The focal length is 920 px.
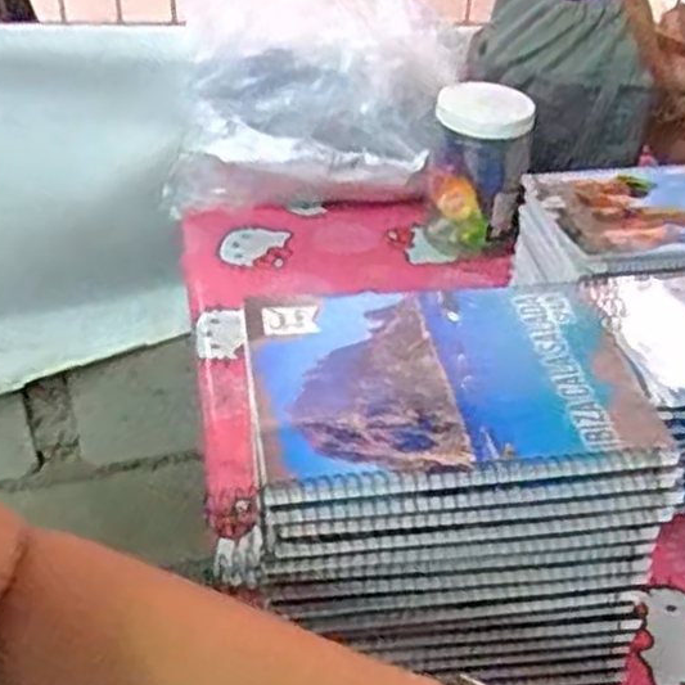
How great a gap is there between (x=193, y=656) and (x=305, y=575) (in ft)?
0.302

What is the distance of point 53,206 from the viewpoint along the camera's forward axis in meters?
1.067

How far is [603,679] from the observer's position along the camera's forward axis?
1.710ft

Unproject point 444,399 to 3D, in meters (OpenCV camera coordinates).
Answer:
(0.052, 0.029, 0.462)

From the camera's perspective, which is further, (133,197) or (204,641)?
(133,197)

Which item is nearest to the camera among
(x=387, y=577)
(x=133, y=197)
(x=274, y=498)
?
(x=274, y=498)

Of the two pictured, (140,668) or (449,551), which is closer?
(140,668)

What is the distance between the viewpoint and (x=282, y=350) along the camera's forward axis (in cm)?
49.0

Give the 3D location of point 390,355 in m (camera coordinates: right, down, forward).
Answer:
(0.027, 0.008, 0.493)

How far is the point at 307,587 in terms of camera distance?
1.466 ft

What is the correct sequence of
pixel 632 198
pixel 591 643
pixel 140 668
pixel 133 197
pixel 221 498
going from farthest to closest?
1. pixel 133 197
2. pixel 632 198
3. pixel 221 498
4. pixel 591 643
5. pixel 140 668

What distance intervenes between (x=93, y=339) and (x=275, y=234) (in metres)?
0.300

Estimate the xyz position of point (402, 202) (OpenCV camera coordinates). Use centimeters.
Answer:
(6.8, -14.7, 98.8)

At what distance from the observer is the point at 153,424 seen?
1.213 meters

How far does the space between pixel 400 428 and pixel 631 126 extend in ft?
2.230

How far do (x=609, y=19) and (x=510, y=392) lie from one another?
61.3 cm

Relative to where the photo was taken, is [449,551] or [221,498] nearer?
[449,551]

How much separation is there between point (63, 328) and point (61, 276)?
0.065 m

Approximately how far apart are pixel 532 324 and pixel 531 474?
0.381ft

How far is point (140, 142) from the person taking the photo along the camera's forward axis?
1.051 metres

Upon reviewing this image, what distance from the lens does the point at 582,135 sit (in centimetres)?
101.4

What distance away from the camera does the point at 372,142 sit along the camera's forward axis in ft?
3.222

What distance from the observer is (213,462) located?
0.736 meters
